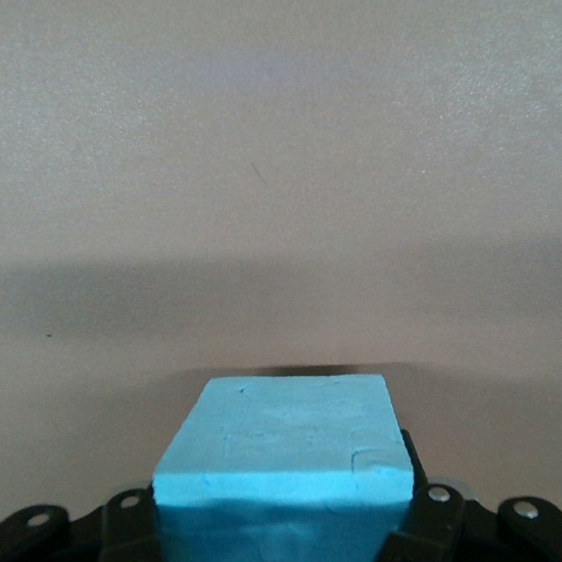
Question: Would you say the light blue cube at <282, 475> is less than 8.3cm from the gripper's fingertips? Answer yes or no.
Answer: yes

